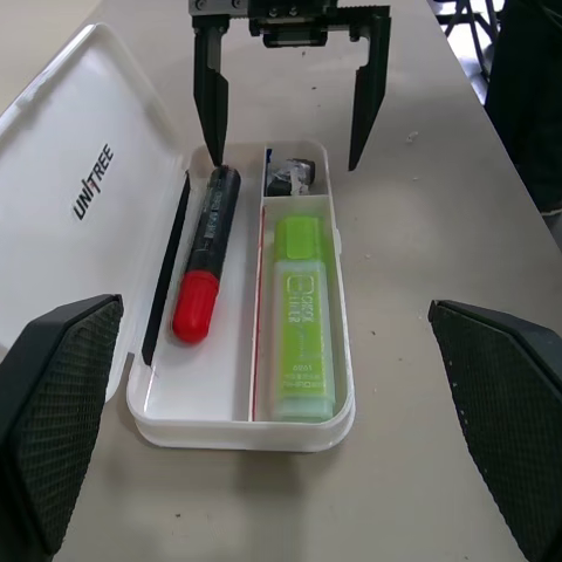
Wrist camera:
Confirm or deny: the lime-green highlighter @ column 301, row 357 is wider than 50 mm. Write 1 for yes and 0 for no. 0
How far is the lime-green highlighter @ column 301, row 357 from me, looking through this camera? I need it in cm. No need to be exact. ~18 cm
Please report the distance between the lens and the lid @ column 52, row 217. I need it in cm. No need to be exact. ~17 cm
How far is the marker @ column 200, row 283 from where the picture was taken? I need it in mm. ~211 mm
